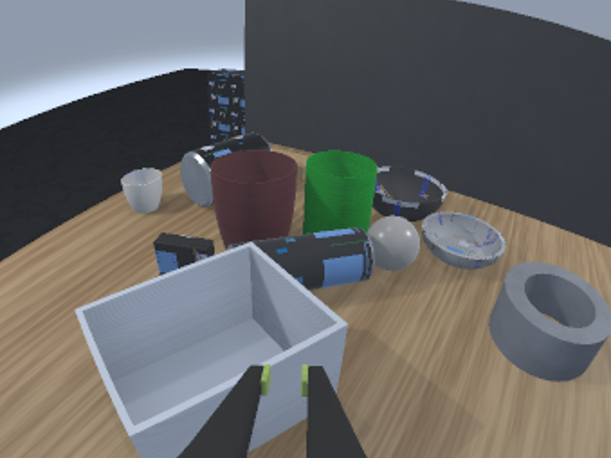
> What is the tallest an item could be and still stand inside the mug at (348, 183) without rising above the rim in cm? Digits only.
9.1
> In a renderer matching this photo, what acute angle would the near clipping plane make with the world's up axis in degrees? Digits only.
31
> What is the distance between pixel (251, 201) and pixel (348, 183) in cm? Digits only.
9.4
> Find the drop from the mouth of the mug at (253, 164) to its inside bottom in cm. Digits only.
8.6
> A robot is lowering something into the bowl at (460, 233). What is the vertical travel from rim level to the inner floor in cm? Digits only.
2.4
